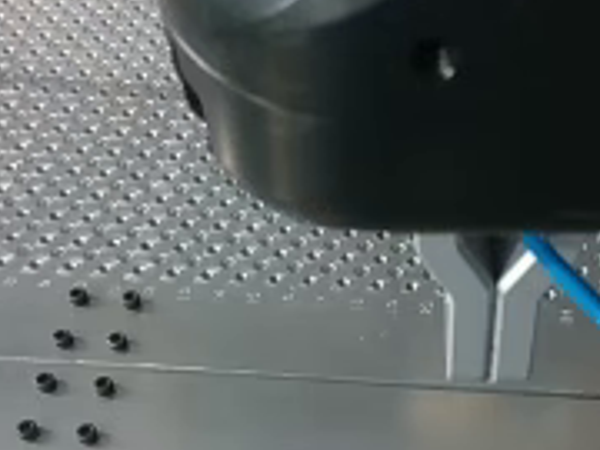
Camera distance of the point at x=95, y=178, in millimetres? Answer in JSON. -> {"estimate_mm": 665}
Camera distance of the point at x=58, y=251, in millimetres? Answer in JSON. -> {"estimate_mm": 622}
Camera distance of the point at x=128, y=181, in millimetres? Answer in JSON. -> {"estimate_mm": 662}
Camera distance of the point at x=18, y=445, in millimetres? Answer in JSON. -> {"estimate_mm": 525}
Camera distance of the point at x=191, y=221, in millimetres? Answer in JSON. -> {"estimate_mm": 632}
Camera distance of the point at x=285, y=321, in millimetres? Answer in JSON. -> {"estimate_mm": 571}
